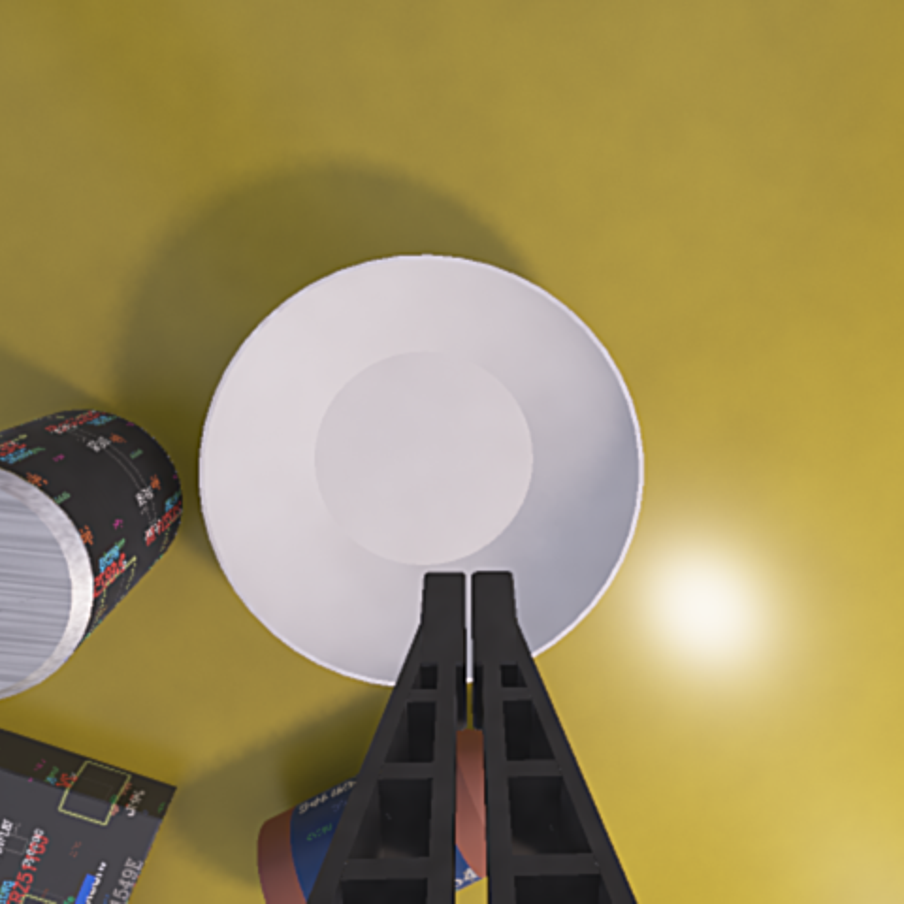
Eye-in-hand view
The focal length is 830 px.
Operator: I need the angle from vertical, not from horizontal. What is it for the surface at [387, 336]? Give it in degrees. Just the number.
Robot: 49
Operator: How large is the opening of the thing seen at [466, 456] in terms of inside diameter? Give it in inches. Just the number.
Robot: 6.4
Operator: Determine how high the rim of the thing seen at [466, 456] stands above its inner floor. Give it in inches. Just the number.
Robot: 1.6
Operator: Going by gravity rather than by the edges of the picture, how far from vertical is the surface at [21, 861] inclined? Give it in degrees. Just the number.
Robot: 90
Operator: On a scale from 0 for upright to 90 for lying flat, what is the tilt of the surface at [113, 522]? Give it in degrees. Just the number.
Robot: 0
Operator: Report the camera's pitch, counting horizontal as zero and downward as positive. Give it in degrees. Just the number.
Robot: 79
